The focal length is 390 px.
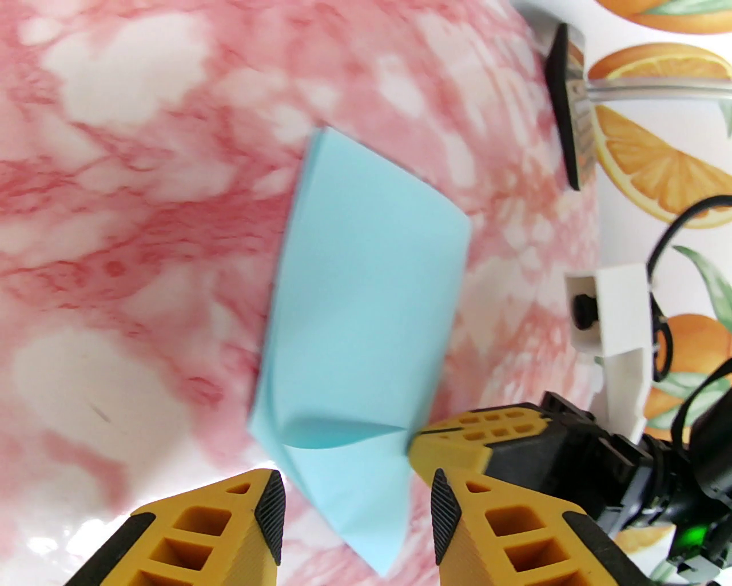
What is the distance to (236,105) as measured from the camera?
0.103 meters

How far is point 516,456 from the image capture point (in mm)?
140

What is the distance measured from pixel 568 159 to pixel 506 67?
0.475ft

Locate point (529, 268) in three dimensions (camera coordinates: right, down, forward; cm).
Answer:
(13.1, -2.0, 26.7)

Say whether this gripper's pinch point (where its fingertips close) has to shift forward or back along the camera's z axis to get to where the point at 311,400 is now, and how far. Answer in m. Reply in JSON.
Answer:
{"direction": "forward", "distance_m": 0.040}

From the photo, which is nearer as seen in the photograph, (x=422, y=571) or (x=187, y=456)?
(x=187, y=456)

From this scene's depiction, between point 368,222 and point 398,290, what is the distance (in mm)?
32

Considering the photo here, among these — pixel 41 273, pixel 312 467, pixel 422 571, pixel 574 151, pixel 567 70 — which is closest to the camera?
pixel 41 273

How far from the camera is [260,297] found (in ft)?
0.379

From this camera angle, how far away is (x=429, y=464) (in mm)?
159

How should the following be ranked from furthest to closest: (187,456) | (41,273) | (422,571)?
(422,571) > (187,456) > (41,273)

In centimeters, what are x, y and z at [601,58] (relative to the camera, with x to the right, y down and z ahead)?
(36.7, -35.1, 39.1)

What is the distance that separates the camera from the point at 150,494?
0.090 metres

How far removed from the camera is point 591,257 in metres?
0.447

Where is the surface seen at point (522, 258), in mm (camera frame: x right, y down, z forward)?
(119, -26, 254)

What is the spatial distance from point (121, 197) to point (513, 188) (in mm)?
234

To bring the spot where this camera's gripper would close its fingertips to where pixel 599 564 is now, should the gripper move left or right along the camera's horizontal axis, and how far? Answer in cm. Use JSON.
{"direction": "right", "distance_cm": 4.8}

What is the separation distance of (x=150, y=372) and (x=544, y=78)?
1.331 ft

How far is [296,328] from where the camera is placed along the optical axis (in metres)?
0.125

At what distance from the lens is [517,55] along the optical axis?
257 mm

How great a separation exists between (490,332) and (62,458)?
0.222m

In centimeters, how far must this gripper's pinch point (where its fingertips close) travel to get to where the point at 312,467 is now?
4.7

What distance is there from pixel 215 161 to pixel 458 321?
143mm

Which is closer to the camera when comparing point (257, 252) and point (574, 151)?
point (257, 252)

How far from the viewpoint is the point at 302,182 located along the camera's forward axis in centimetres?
12.3

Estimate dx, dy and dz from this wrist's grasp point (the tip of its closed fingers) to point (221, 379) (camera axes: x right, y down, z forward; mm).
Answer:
(-34, -21, 16)

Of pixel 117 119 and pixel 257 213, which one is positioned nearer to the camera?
pixel 117 119
